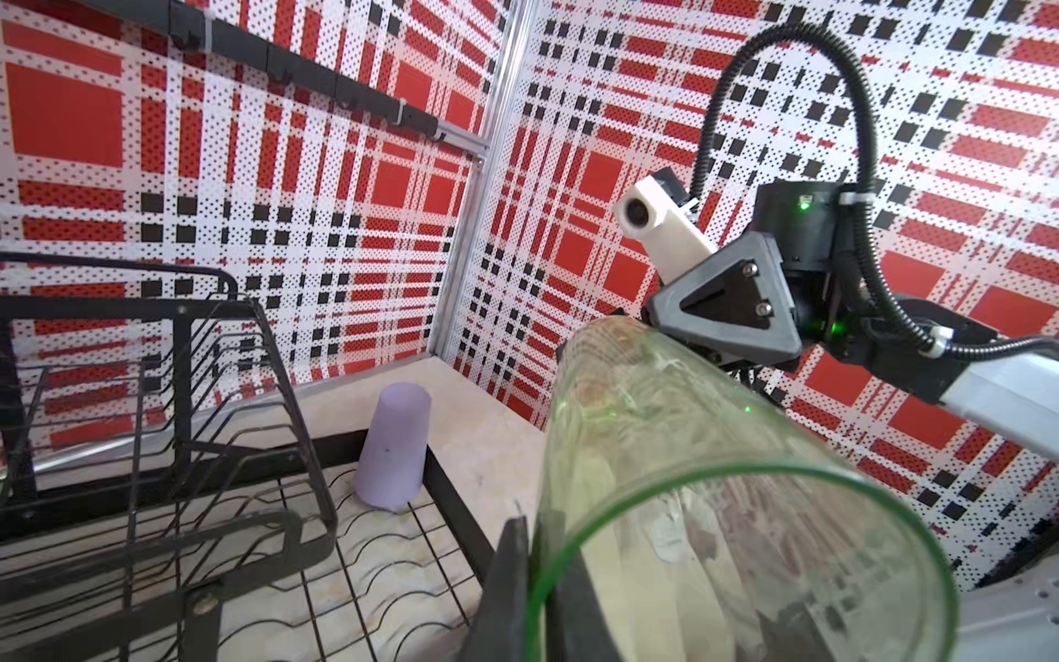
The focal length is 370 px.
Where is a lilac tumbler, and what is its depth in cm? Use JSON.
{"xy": [388, 481], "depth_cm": 46.2}
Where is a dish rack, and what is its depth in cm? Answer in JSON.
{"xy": [152, 421], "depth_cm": 51.2}
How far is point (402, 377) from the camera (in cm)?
77.1
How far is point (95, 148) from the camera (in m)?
0.360
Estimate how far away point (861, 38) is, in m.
0.498
